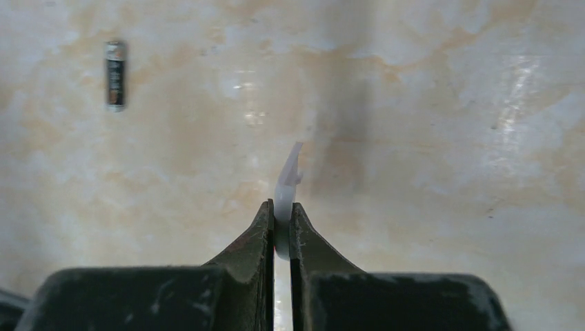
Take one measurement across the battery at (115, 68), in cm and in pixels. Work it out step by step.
Physical size ≈ 4.5 cm
Edges: (115, 41), (115, 112)
Size in pixels = 112 - 41 = 71 px
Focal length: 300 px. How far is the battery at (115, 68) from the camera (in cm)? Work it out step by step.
Depth = focal length × physical size / size in pixels = 300 × 4.5 / 71 = 19.0 cm
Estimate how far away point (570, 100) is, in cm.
11.8
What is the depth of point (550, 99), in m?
0.12
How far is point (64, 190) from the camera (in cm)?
25.6
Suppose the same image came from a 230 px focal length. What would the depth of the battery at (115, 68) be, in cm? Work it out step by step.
Depth = focal length × physical size / size in pixels = 230 × 4.5 / 71 = 14.6 cm
